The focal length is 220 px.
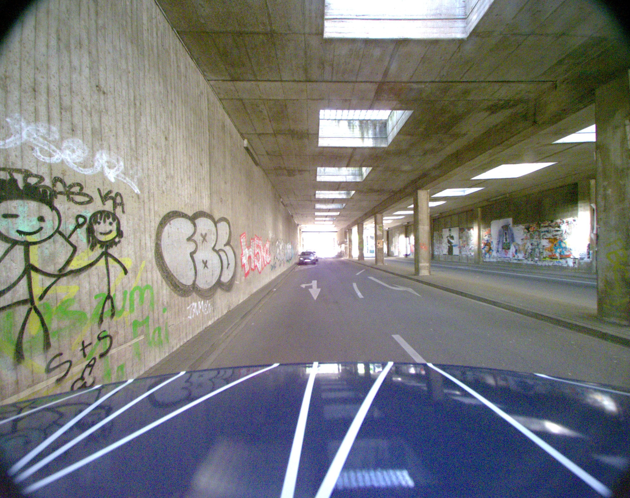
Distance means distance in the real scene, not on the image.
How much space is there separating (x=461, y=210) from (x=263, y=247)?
1859cm

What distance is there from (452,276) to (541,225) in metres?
6.78

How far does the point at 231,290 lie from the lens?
18.3ft

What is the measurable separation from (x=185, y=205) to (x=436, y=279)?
403 inches

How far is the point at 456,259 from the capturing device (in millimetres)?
20901

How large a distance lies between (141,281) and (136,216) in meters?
0.80

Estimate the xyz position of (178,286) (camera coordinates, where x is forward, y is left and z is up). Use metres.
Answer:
(3.45, 2.15, -0.54)

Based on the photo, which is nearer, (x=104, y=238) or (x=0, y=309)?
(x=0, y=309)

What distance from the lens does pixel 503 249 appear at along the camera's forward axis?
15578 millimetres

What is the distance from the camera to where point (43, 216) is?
1.75 meters

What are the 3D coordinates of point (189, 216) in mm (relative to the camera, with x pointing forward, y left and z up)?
(3833, 2194, 599)

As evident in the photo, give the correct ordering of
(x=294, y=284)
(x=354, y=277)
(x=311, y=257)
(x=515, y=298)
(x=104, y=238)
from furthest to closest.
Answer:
(x=311, y=257) → (x=354, y=277) → (x=294, y=284) → (x=515, y=298) → (x=104, y=238)

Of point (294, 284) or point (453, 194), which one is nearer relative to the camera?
point (294, 284)

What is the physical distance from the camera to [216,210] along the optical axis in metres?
4.90

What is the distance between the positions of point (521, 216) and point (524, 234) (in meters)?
1.17

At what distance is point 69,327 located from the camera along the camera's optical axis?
1921 millimetres

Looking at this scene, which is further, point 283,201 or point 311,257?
point 311,257

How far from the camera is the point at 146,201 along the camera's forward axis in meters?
2.84

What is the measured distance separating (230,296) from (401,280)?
27.0ft

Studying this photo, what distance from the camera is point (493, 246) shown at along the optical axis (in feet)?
54.0

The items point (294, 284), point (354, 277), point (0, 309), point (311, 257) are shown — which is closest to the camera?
point (0, 309)

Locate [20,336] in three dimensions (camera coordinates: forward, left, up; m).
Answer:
(1.60, 2.14, -0.62)

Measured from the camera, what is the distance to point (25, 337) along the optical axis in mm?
1625
